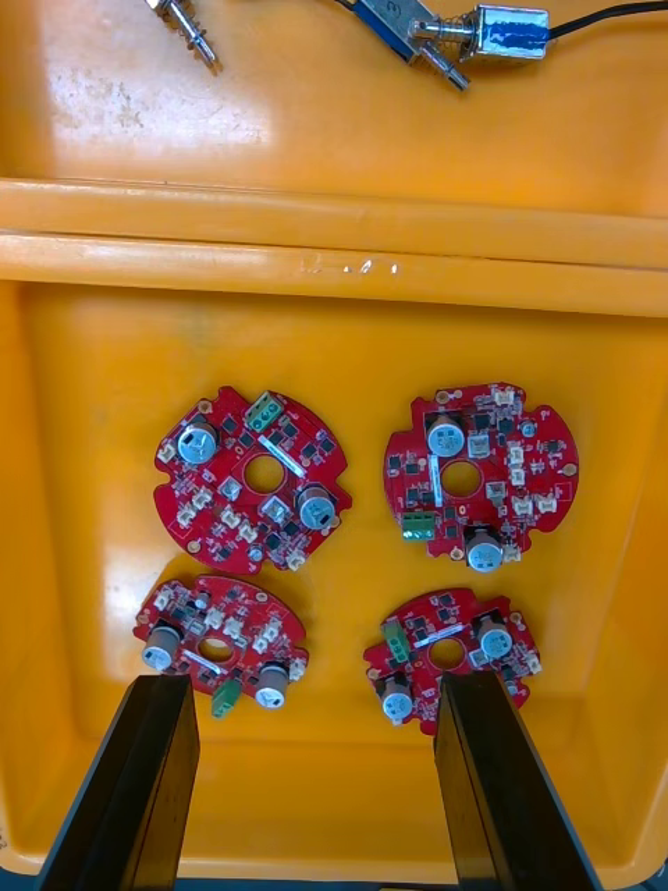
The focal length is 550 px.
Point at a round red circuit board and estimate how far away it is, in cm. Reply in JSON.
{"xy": [521, 471], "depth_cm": 25.1}
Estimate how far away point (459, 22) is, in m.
0.194
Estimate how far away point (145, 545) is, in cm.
28.3
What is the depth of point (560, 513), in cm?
26.2
